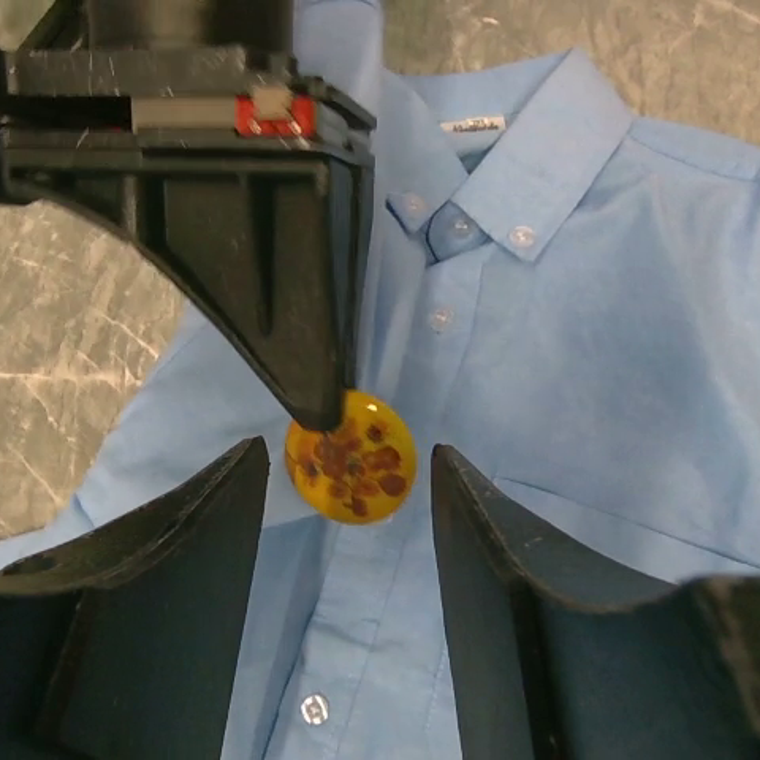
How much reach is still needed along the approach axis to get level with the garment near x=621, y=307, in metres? 0.109 m more.
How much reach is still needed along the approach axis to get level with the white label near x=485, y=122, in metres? 0.203 m more.
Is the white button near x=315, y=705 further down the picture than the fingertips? Yes.
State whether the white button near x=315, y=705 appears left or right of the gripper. The answer is left.
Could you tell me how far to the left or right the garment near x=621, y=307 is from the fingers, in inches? Just about 4.3 in right.
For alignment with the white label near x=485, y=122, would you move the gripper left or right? Should be right.
